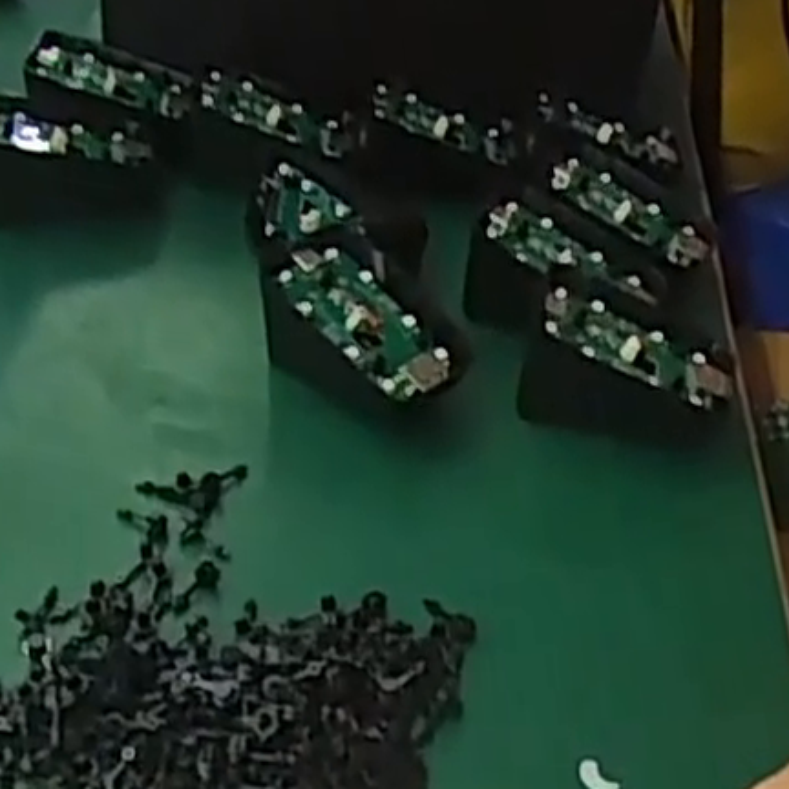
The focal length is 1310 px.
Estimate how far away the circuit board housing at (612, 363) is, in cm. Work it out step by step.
Endpoints: (529, 345), (728, 410)
Physical size ~ 6.9 cm
Size in pixels = sqrt((728 - 529)**2 + (410 - 345)**2) = 209 px
Depth = focal length * physical size / size in pixels = 1310 * 6.9 / 209 = 43.2 cm
